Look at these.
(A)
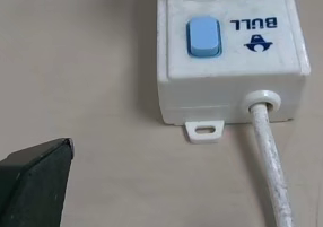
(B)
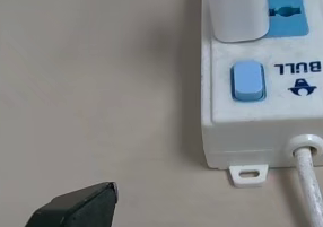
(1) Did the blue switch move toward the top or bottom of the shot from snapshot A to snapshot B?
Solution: bottom
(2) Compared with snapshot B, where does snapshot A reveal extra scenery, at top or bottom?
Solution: bottom
